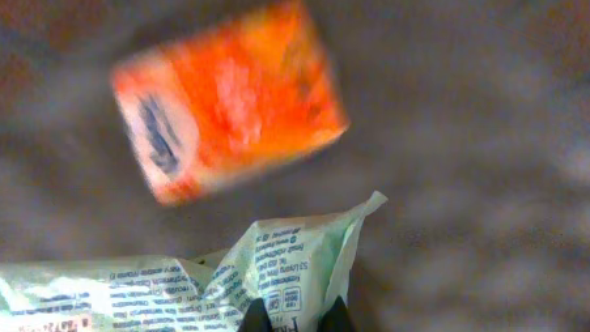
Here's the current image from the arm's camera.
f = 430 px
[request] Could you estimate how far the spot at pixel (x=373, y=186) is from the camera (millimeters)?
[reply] 165
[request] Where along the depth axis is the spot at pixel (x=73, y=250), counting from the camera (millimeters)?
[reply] 178
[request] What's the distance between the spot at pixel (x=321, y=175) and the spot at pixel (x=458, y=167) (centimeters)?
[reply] 5.3
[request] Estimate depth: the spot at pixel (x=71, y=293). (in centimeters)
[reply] 12.0
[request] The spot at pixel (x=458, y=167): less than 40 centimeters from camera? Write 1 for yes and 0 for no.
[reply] 1
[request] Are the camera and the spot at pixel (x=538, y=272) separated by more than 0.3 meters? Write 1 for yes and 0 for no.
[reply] 0
